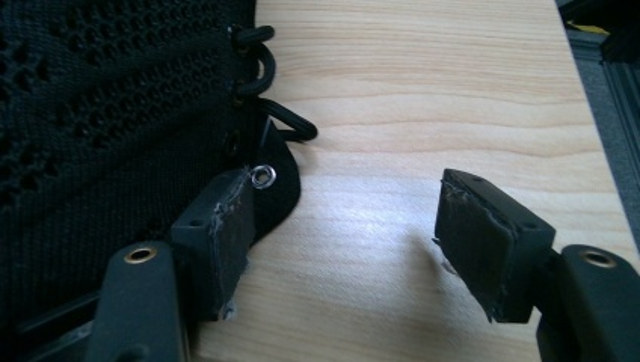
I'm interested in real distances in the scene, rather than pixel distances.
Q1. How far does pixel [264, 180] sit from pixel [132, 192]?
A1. Estimated: 2.1in.

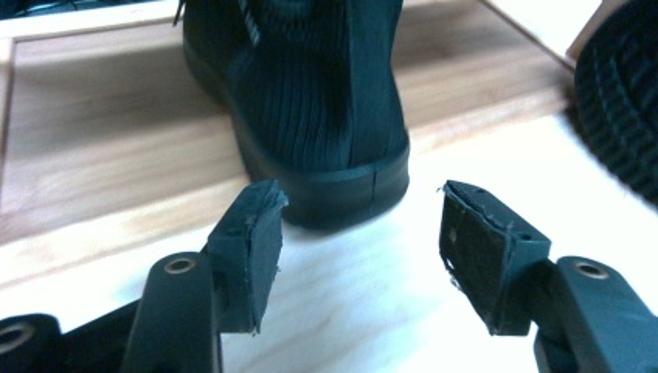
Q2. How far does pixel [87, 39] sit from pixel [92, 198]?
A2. Estimated: 6.3in.

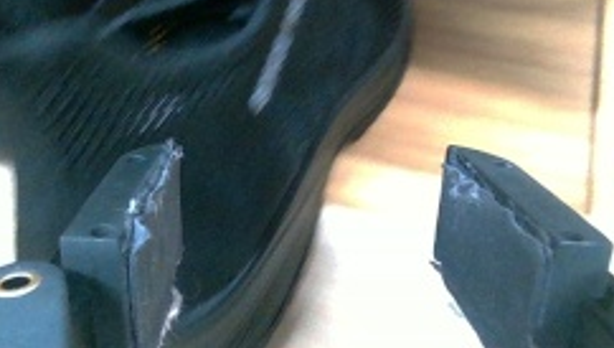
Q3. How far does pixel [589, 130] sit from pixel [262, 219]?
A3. Estimated: 6.3in.

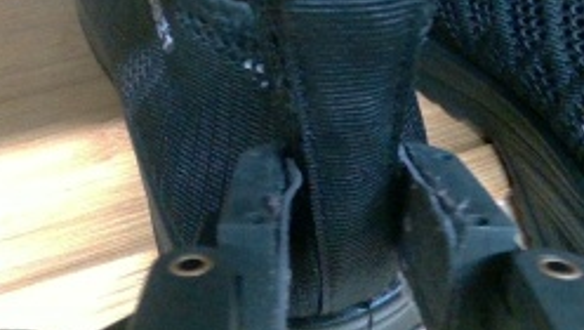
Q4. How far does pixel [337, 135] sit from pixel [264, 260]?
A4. Estimated: 1.0in.

